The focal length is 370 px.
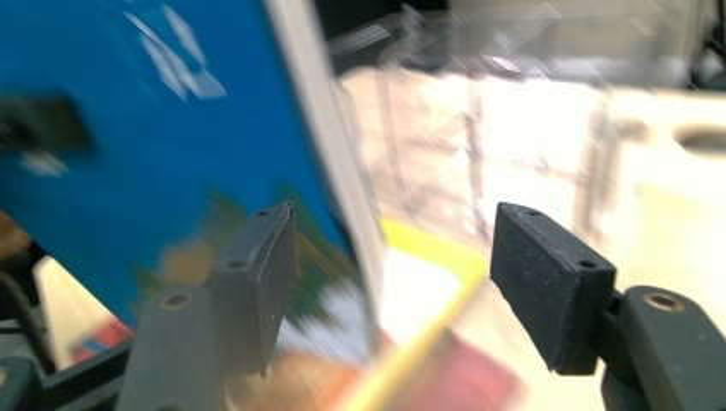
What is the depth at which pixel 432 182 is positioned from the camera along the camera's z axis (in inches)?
15.36

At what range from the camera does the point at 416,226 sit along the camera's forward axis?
345 millimetres

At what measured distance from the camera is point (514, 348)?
0.773 ft

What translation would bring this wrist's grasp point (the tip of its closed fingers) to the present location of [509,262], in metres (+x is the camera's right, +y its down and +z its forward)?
(0.025, 0.007, -0.026)

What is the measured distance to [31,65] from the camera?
0.139 m

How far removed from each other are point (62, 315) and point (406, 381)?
38.3 cm

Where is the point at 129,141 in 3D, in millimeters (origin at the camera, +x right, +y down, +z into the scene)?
(-94, -26, 149)

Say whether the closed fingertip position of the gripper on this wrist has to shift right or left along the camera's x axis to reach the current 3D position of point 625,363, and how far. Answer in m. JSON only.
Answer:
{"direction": "right", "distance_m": 0.032}

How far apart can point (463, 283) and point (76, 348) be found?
35.7 cm

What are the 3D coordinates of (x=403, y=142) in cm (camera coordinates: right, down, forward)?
(5.1, -7.7, 46.6)

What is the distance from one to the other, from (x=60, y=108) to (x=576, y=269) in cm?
17.4

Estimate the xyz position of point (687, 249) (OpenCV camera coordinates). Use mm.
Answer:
(225, 31, 256)

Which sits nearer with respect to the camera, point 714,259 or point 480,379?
point 480,379

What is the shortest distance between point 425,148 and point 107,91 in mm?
350

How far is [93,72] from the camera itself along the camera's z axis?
0.441 ft

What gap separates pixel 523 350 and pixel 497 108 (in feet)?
1.060

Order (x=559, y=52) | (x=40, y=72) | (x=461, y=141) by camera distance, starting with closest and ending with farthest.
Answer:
(x=40, y=72), (x=559, y=52), (x=461, y=141)

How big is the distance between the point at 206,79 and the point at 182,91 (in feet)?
0.039

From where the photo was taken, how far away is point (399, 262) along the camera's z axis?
212 millimetres

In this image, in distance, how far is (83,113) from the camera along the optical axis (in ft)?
0.479

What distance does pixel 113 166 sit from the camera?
0.159m

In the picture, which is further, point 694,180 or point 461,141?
point 461,141

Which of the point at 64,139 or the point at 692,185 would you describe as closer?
the point at 64,139

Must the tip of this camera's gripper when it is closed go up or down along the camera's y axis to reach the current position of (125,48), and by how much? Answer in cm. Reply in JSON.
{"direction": "up", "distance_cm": 6.0}

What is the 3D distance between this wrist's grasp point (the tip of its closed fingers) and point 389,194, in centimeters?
28.3

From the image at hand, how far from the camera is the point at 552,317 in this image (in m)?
0.070

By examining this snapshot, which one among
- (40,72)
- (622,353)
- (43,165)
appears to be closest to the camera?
(622,353)
